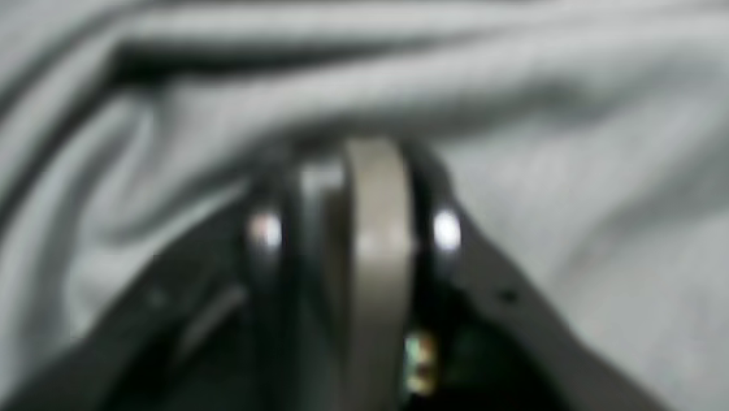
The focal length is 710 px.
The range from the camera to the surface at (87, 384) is 68 mm.
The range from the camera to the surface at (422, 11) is 123 mm.
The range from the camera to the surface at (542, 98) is 124 mm.
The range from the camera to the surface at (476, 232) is 98 mm.
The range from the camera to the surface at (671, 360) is 130 mm.
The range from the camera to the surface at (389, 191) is 96 mm.
